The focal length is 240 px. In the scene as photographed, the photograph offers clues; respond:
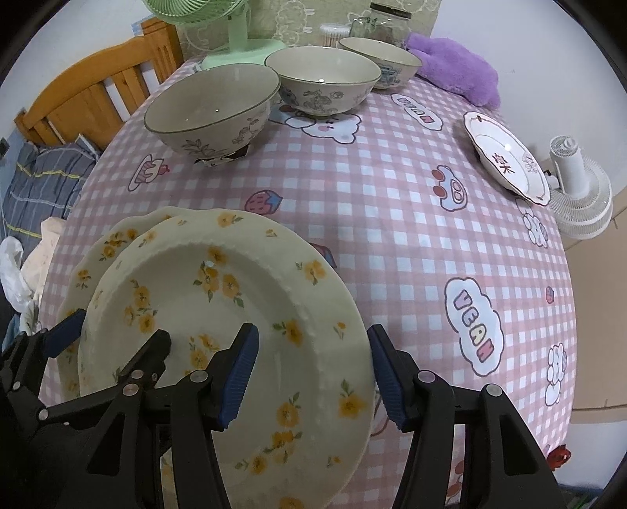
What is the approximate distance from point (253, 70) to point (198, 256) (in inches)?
7.63

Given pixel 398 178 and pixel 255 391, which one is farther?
pixel 398 178

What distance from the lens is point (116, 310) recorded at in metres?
0.124

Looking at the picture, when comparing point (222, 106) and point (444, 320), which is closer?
point (444, 320)

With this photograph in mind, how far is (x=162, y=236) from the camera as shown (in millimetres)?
134

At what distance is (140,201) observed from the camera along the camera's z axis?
194mm

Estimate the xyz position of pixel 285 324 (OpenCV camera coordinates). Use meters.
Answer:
(-0.013, 0.027, 0.115)

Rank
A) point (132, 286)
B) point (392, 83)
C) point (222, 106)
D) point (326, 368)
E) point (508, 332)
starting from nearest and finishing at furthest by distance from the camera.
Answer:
1. point (326, 368)
2. point (132, 286)
3. point (508, 332)
4. point (222, 106)
5. point (392, 83)

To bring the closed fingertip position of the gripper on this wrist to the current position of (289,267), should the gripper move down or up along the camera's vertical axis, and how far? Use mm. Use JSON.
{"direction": "up", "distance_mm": 37}

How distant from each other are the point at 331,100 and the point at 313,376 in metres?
0.231

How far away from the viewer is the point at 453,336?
170 mm

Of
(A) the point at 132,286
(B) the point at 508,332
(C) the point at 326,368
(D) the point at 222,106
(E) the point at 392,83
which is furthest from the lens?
(E) the point at 392,83

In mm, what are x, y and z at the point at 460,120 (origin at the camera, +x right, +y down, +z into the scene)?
(244, -242, 284)

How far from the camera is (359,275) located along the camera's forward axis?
7.18 inches

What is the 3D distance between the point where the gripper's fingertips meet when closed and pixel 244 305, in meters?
0.042

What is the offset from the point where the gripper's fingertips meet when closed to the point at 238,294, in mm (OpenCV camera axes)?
(-43, -22, 4)

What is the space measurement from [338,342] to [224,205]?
0.513 feet

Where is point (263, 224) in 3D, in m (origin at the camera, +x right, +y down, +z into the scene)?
(-0.026, -0.024, 0.130)

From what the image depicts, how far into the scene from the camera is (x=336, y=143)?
9.07 inches

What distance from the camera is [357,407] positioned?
8.5 cm

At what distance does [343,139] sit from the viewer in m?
0.233

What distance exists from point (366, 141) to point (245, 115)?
14.5cm

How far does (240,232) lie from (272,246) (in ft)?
0.073

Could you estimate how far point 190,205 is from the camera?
0.637ft

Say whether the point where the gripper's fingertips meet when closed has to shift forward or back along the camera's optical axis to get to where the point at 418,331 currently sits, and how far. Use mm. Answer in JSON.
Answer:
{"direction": "forward", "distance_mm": 41}

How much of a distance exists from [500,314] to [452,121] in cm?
29.5

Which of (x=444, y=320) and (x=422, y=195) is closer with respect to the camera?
(x=444, y=320)
